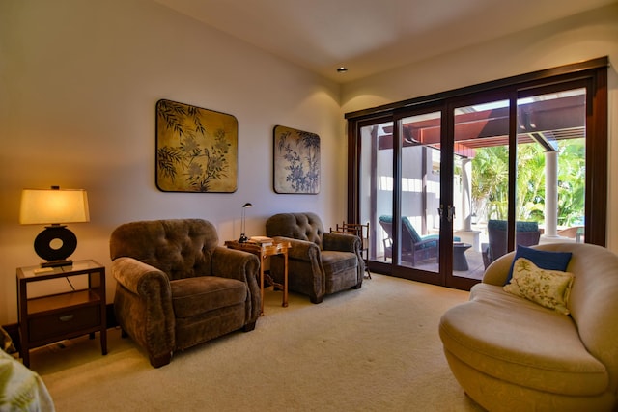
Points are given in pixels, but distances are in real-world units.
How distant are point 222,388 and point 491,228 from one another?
3.44m

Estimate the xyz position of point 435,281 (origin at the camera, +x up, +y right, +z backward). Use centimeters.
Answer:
(-101, 169, -416)

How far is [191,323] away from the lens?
2.27 m

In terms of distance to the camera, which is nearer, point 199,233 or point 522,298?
point 522,298

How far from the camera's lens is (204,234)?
2959 mm

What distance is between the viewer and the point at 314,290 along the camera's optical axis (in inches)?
133

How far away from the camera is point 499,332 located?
5.40 ft

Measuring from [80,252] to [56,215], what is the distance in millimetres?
597

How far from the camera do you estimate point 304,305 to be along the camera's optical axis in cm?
338

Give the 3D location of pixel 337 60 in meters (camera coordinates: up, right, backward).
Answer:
(2.01, 0.39, -4.27)

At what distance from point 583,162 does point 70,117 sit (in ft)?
15.9

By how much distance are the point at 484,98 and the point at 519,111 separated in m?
0.41

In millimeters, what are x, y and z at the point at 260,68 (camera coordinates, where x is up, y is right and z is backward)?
(1751, -623, -3959)

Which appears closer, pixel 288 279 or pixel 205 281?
pixel 205 281

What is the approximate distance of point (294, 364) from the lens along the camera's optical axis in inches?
85.7

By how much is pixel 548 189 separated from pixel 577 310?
206 centimetres

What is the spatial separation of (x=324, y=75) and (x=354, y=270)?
3016 millimetres

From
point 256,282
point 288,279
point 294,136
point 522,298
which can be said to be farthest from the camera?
point 294,136

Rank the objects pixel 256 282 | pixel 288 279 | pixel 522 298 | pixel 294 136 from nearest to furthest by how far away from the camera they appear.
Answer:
pixel 522 298 < pixel 256 282 < pixel 288 279 < pixel 294 136

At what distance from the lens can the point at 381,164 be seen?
487cm

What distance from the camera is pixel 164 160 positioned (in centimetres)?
307

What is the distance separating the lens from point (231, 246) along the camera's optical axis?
135 inches

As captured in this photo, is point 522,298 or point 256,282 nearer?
point 522,298
